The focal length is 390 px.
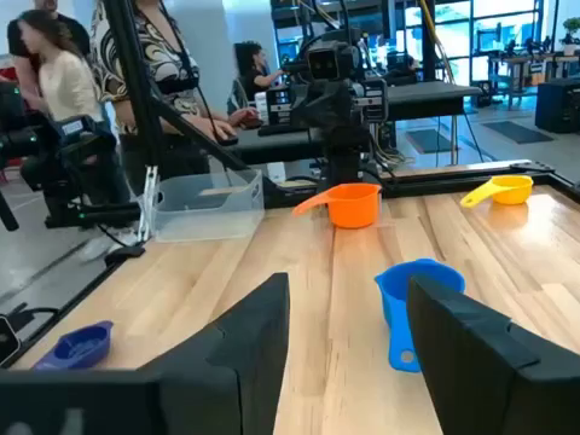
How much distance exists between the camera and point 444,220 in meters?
0.610

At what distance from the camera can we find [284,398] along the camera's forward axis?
0.325 m

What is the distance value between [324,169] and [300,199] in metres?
0.085

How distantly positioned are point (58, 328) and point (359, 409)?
37.6cm

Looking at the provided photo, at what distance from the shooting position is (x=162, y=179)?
0.780 m

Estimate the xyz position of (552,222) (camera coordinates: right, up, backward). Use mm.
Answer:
(386, -8, -545)

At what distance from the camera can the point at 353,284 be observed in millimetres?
473

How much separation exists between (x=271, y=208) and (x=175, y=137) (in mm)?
231

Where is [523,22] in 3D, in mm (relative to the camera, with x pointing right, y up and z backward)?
(2806, 2341, -4490)

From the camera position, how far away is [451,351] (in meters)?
0.077

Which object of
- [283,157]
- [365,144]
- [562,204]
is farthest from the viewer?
[283,157]

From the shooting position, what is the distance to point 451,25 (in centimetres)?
467.5

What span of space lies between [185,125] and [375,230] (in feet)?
1.312

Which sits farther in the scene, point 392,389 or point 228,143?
point 228,143

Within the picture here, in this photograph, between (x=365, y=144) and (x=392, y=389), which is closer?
(x=392, y=389)

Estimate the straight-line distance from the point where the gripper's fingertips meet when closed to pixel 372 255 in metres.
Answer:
0.440

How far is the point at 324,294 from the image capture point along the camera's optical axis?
46.3cm

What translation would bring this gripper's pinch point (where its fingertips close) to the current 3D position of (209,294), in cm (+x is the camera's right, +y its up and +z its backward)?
(-11.9, -7.8, -39.5)

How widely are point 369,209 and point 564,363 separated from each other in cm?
56.9

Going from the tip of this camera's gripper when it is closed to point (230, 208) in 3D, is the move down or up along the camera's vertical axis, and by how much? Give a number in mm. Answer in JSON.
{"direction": "up", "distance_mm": 34}

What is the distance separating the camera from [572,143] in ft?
13.849

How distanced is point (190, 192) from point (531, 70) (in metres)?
5.347

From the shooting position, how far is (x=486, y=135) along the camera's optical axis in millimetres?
5019

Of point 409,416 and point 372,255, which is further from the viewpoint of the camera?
point 372,255

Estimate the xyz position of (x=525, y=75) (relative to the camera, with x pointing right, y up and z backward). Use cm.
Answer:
(297.5, 179.6, -473.7)

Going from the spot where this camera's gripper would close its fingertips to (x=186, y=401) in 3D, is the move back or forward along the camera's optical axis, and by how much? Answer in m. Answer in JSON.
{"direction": "back", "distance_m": 0.068}

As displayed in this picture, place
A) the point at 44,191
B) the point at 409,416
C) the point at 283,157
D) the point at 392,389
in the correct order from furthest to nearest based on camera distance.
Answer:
the point at 283,157
the point at 44,191
the point at 392,389
the point at 409,416
